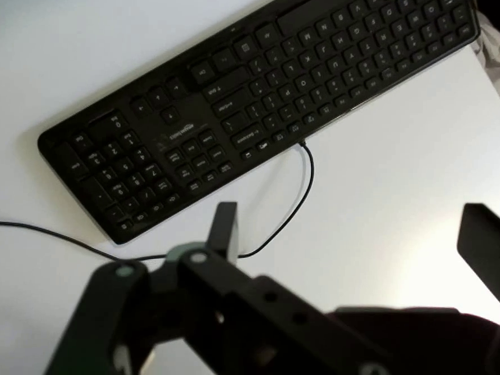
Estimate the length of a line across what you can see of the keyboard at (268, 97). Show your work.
Actual size ≈ 13.5 cm
Edge pixels: (228, 27), (295, 143)
Apparent size = √((295 − 228)² + (143 − 27)²) = 134 px
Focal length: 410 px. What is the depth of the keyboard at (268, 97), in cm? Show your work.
Distance = focal length × actual size ÷ apparent size = 410 × 13.5 ÷ 134 = 41.3 cm
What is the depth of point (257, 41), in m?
0.40
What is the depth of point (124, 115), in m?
0.39
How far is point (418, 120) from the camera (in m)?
0.49
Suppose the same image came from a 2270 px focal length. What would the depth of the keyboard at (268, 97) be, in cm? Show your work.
Distance = focal length × actual size ÷ apparent size = 2270 × 13.5 ÷ 134 = 228.7 cm
